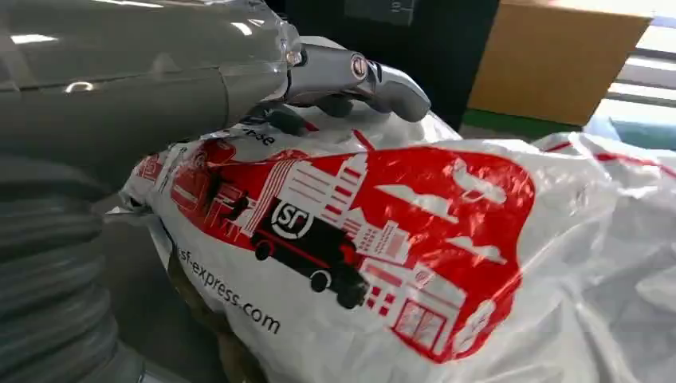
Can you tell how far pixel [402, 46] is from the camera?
about 204 mm

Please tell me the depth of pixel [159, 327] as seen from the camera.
about 211 mm

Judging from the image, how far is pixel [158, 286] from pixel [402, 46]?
about 224 mm

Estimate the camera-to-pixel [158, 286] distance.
about 231 mm

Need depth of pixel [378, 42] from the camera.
about 208 mm

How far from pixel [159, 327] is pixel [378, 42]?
about 222 mm

